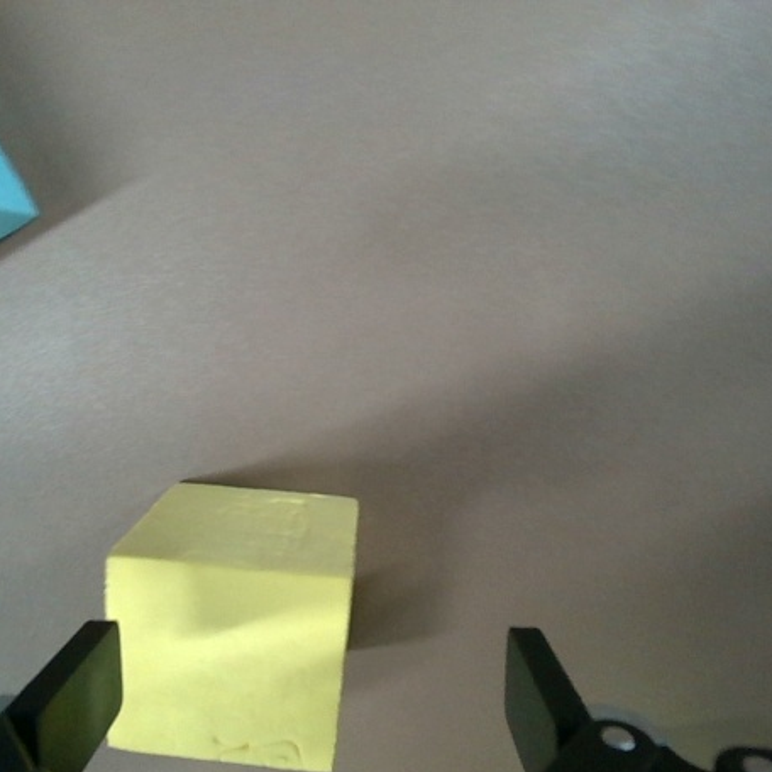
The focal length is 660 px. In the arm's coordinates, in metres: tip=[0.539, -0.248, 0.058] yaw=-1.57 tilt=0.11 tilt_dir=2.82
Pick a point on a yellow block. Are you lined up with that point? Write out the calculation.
Yellow block: pixel (227, 584)
Going straight down, the gripper lands at: (317, 645)
Gap right in the image: about -0.023 m
Gap up in the image: about 0.017 m
Image right, in the arm's axes = (cos(yaw), sin(yaw)) = (cos(-1.57), sin(-1.57)) = (0.001, -1.000)
Image up, in the arm's axes = (-sin(yaw), cos(yaw)) = (1.000, 0.001)
Move = gap right * image right + gap up * image up = -0.023 * (0.001, -1.000) + 0.017 * (1.000, 0.001) = (0.017, 0.023) m
Goal = tip + move = (0.539, -0.248) + (0.017, 0.023) = (0.556, -0.225) m
Distance to move = sqrt(0.017^2 + 0.023^2) = 0.029 m
Lined up (within 0.02 m)? 0.029 >= 0.02, so no
